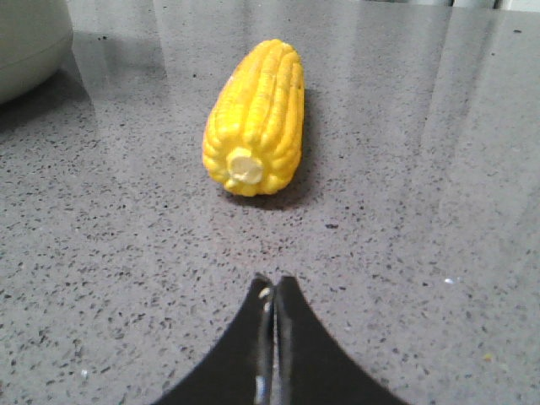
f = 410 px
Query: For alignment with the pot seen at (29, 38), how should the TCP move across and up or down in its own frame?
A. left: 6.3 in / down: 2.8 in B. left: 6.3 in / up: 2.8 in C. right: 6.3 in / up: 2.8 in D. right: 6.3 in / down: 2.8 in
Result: B. left: 6.3 in / up: 2.8 in
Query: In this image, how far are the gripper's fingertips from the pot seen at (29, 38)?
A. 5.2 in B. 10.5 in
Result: B. 10.5 in
